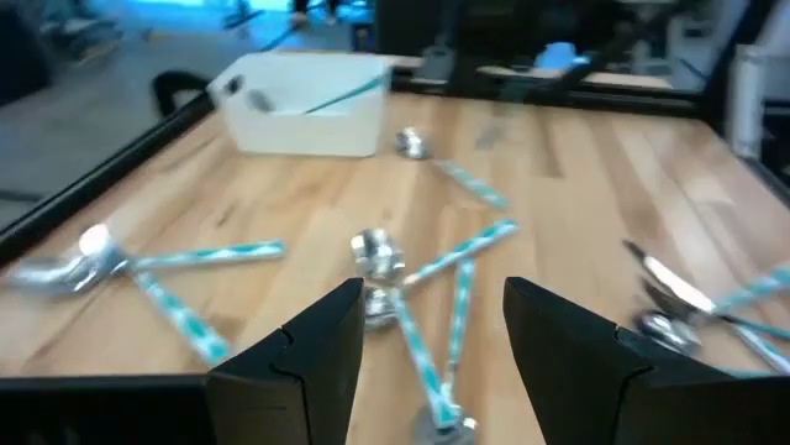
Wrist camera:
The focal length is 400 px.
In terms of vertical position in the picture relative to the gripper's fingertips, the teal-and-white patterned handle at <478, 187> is further up.
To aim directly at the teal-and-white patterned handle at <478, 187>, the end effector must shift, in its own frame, down.
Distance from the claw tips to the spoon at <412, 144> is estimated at 0.395 meters.
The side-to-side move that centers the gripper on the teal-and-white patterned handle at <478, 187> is 0.076 meters to the right.
